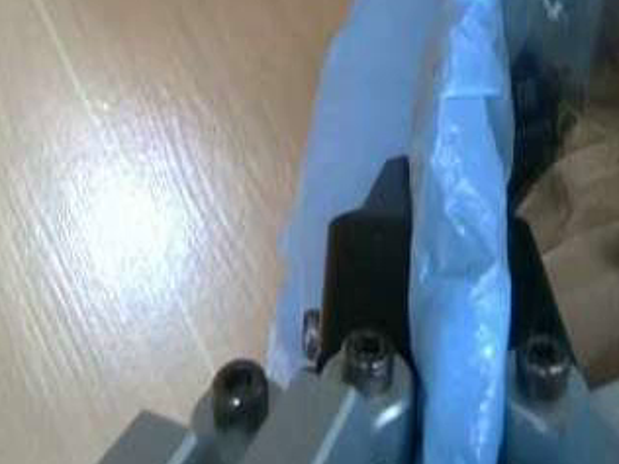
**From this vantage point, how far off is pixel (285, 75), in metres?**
Roughly 0.327 metres.

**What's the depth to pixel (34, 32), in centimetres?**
Roughly 32.4 centimetres.

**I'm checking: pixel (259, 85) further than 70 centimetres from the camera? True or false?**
False.

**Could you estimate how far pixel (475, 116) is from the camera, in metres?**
Roughly 0.097 metres.

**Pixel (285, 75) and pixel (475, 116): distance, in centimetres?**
Roughly 23.8 centimetres.

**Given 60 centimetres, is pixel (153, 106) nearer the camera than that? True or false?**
True.

